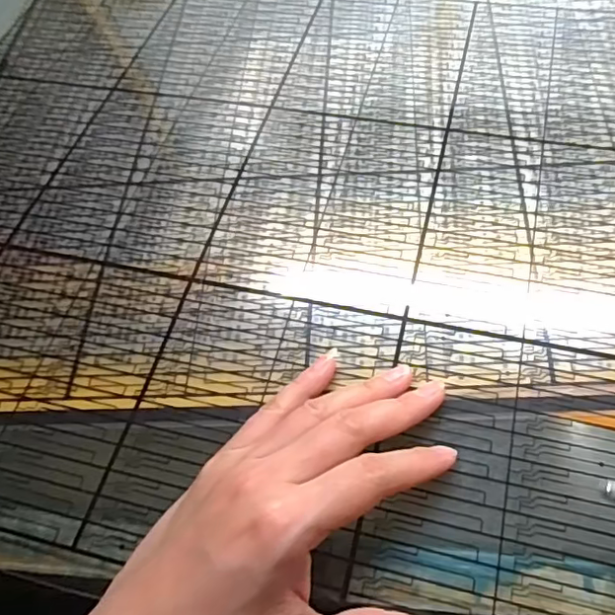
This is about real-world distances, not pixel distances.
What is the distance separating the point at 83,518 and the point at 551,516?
8.28 inches

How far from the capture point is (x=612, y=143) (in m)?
0.311

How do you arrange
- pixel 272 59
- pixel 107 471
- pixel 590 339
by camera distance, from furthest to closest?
pixel 272 59 → pixel 107 471 → pixel 590 339

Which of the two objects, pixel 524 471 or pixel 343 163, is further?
pixel 343 163

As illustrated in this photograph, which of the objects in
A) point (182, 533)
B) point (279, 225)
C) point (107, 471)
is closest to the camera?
point (182, 533)

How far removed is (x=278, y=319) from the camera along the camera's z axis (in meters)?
0.304

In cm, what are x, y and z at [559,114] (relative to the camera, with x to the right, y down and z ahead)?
(16.4, -12.6, 32.9)

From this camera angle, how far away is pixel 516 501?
9.67 inches

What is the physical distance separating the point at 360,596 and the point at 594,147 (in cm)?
27.4

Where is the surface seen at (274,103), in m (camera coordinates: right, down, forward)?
(-0.021, -0.142, 0.376)

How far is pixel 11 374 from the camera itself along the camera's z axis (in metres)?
0.324

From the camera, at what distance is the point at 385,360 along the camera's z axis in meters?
0.283

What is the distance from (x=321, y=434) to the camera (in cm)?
24.5

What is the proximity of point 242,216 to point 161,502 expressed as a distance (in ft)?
0.512

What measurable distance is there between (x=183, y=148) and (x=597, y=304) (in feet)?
0.899

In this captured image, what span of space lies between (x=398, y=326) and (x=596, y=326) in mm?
101

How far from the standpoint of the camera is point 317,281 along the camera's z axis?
0.307 metres

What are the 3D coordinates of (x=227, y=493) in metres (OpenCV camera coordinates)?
(-0.029, 0.072, 0.237)

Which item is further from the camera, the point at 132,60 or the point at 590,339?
the point at 132,60

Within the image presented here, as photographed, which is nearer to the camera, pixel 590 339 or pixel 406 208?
pixel 590 339

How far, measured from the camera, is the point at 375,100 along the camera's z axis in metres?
0.362

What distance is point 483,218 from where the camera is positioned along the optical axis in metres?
0.306

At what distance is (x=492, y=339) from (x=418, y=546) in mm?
100
